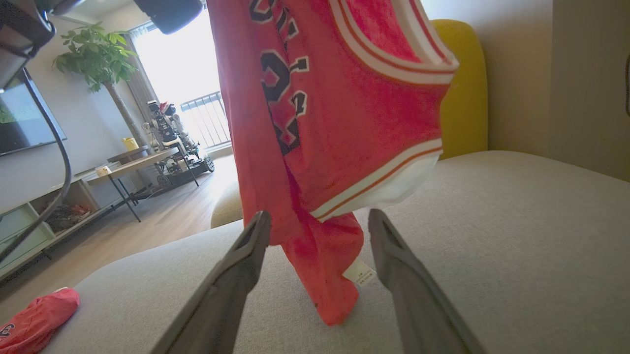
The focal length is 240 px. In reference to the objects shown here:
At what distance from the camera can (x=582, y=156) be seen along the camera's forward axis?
535mm

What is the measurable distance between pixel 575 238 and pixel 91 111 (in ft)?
13.188

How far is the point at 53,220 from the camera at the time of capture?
6.455ft

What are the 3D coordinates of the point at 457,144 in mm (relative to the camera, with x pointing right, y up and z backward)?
(397, 147, -676)

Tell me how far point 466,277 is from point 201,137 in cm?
442.5

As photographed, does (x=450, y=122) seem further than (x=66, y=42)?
No

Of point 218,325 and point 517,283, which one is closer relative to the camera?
point 218,325

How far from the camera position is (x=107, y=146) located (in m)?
2.861

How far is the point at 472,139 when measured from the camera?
670 mm

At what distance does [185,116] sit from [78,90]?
1357 mm

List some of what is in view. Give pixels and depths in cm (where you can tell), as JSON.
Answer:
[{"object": "yellow cushion", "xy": [462, 98], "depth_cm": 62.6}, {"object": "garment", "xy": [344, 108]}]

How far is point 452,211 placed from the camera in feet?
1.187

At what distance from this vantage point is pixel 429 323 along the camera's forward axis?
6.1 cm

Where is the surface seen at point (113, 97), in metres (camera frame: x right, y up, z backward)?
(-2.509, 1.248, -2.936)

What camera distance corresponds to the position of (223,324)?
0.067 m

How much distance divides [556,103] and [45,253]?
10.477ft

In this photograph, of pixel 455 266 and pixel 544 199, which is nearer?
pixel 455 266

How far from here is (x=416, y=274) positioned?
0.240 feet
